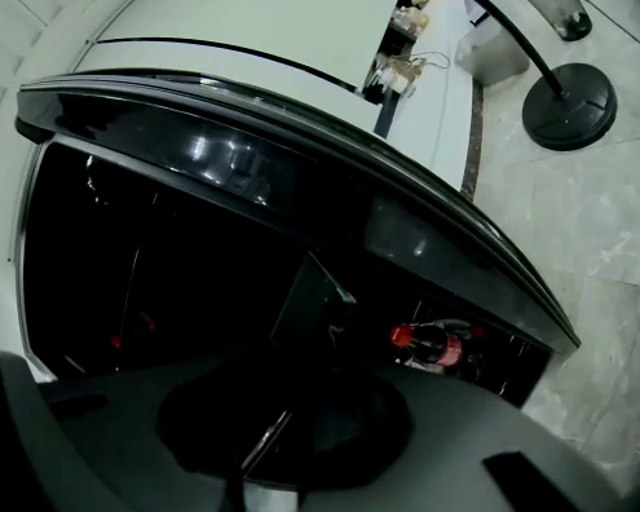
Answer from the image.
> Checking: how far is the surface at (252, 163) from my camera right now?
8.6 cm.
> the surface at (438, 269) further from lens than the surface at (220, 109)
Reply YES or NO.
YES.
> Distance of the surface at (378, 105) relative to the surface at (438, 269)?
109.3 cm.
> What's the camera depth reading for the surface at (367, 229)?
10.6 cm.
